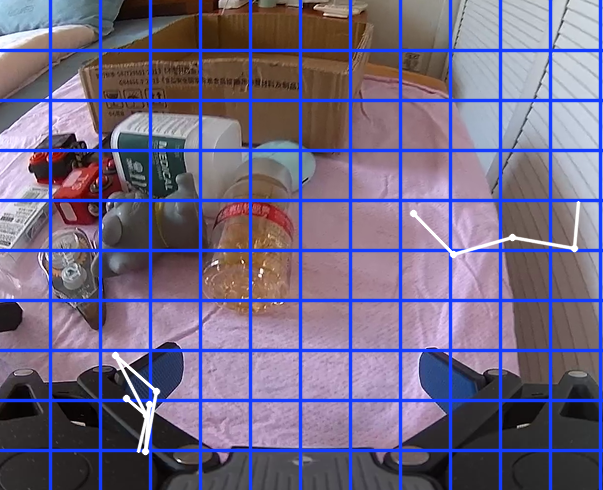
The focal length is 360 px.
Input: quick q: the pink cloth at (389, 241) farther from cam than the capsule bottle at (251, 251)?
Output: yes
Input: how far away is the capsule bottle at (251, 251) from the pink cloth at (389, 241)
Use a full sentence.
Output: The capsule bottle at (251, 251) lies at a distance from the pink cloth at (389, 241) of about 4.2 inches.
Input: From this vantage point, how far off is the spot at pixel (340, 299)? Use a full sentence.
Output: Relative to the camera, the spot at pixel (340, 299) sits at a depth of 8.2 inches.
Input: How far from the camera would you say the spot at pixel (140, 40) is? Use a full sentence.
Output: The z-distance from the camera to the spot at pixel (140, 40) is 13.6 inches.
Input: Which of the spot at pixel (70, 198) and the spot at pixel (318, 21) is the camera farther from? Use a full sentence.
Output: From the camera's viewpoint, the farther of the spot at pixel (70, 198) and the spot at pixel (318, 21) is the spot at pixel (318, 21).
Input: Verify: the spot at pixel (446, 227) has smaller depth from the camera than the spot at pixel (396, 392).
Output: no
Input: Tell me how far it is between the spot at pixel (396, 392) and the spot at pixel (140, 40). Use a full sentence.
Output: The real-world distance between the spot at pixel (396, 392) and the spot at pixel (140, 40) is approximately 16.8 inches.
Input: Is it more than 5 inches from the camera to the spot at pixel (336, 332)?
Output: yes
